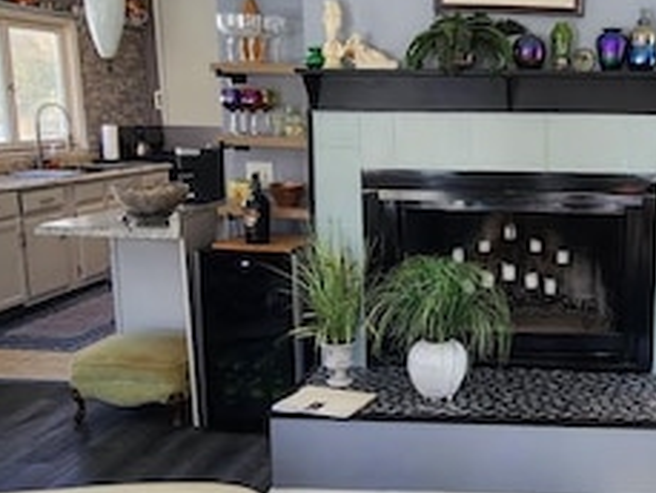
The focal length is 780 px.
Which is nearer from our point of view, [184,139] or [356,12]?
[356,12]

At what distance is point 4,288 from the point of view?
549 centimetres

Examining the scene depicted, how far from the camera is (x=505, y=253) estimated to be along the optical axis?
127 inches

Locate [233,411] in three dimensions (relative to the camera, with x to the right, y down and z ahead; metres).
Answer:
(-0.37, 0.71, 3.61)

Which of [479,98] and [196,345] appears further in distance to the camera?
[196,345]

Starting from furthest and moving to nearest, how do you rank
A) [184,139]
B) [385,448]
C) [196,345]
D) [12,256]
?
[184,139] → [12,256] → [196,345] → [385,448]

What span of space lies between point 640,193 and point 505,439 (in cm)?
109

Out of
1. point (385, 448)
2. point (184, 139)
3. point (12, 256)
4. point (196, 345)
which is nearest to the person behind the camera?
point (385, 448)

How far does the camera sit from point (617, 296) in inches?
120

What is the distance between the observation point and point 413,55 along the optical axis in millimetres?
2991

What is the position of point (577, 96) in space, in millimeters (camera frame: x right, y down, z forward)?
(963, -587, 2872)

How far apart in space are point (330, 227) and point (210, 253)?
520mm

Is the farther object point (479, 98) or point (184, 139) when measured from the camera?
point (184, 139)

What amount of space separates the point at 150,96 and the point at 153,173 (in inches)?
44.3

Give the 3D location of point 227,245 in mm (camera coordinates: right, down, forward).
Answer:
(-382, -8, 3526)

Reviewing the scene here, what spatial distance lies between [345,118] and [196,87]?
1666mm

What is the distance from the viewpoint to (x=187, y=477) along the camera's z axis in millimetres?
3265

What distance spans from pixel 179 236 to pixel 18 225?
245cm

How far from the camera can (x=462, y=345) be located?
9.40ft

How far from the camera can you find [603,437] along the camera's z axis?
8.30ft

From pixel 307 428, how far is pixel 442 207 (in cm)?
99

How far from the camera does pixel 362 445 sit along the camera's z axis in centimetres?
279

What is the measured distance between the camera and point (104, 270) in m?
6.48
